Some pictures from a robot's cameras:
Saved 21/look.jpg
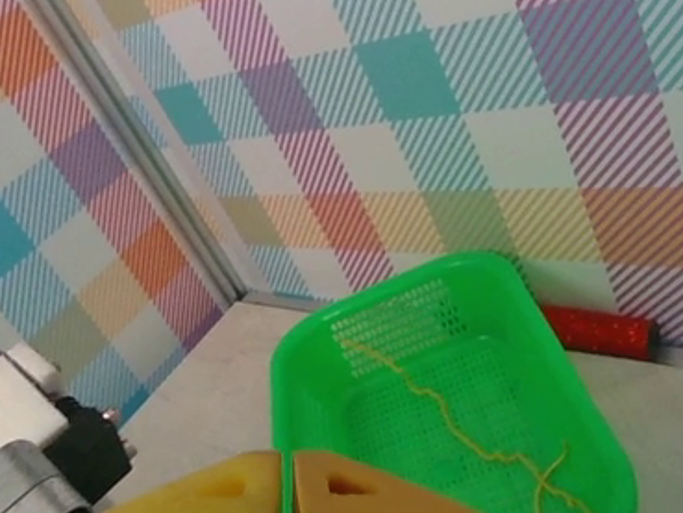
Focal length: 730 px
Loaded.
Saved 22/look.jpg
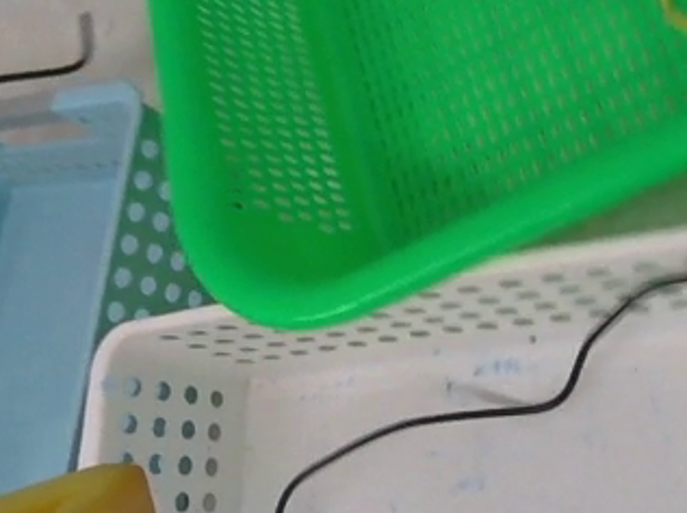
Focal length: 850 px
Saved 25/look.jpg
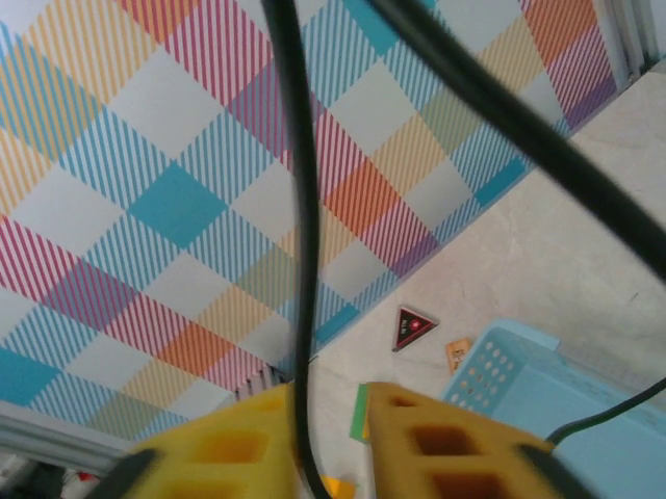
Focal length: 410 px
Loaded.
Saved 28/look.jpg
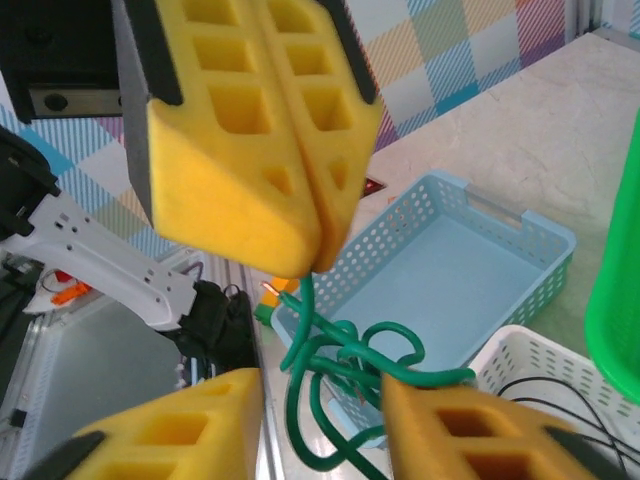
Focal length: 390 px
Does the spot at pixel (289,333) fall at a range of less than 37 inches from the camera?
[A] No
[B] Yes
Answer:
B
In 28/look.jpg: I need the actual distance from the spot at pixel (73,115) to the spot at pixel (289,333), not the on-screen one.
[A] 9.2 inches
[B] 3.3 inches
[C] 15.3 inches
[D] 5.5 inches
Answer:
C
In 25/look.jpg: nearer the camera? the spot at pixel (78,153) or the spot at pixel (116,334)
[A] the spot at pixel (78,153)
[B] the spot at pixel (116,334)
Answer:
A
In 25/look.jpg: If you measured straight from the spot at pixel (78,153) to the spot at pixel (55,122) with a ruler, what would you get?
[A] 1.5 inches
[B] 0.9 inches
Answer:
A
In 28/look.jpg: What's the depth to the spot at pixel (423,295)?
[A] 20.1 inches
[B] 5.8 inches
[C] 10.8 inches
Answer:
A
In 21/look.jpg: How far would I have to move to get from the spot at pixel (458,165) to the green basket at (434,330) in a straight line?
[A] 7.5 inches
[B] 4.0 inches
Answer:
A
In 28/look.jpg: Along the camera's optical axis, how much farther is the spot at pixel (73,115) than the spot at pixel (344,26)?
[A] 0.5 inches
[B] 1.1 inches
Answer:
B
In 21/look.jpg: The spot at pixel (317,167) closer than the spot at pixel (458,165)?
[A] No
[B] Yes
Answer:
A
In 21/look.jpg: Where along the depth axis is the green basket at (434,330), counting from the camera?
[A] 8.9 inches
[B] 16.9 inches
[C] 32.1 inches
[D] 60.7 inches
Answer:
C
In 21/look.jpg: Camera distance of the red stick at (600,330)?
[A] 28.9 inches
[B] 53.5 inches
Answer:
A
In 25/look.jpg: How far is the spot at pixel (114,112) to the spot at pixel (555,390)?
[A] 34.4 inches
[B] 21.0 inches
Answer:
B
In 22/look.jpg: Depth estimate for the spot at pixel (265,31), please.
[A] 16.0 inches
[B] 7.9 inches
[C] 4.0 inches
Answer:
A
